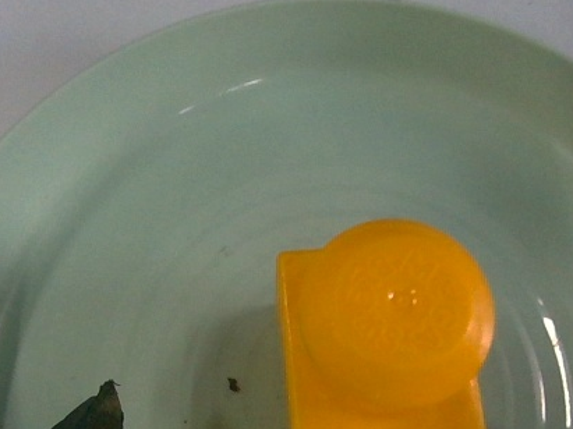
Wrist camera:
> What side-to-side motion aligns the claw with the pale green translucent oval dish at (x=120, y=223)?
Left by 5.0 cm.
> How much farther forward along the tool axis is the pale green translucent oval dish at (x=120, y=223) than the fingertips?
4.6 cm.
